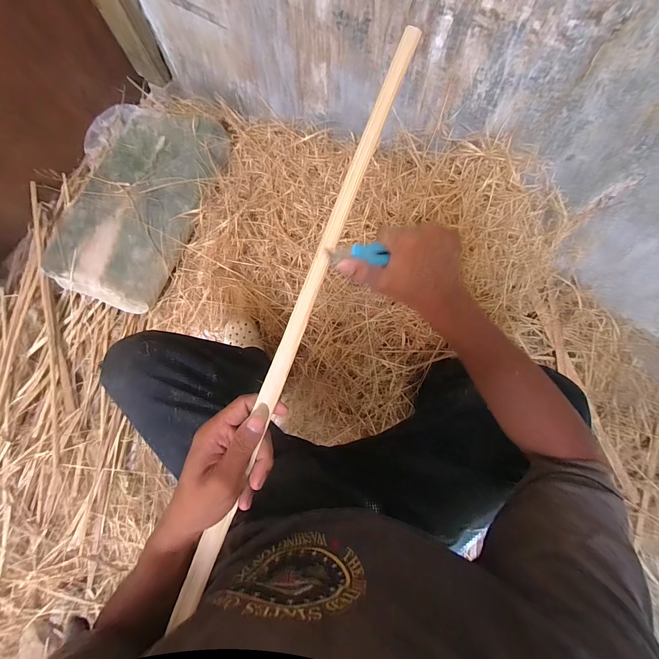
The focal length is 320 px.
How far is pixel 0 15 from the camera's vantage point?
0.728m

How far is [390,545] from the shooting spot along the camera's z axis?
38.2 cm

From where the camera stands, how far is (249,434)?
28.1cm

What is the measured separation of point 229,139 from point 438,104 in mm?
614

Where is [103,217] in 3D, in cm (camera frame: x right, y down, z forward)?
(-63.4, -31.5, 89.0)

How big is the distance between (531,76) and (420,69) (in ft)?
0.653

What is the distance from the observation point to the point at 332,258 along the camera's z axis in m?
0.298

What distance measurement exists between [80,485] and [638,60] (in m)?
1.392

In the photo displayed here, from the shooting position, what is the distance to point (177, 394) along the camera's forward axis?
460 millimetres

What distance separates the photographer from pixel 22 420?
0.838m

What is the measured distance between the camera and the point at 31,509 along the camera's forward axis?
2.671 ft

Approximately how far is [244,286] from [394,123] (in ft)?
1.780

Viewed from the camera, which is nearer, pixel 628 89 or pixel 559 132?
pixel 628 89

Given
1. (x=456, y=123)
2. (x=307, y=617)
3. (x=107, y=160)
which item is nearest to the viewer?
(x=307, y=617)

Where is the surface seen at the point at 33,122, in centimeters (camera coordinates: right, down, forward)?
(-81.3, -56.8, 87.2)

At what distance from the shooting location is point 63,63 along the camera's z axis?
2.839ft

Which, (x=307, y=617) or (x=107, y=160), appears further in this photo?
(x=107, y=160)

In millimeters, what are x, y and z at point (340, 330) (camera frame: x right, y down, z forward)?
(29, 3, 835)

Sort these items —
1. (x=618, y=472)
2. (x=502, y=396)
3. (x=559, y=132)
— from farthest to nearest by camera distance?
(x=618, y=472) → (x=559, y=132) → (x=502, y=396)

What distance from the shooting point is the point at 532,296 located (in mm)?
826

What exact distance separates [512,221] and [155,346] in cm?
67.7

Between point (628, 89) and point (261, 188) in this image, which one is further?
point (261, 188)

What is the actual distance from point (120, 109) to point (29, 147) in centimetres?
29.5
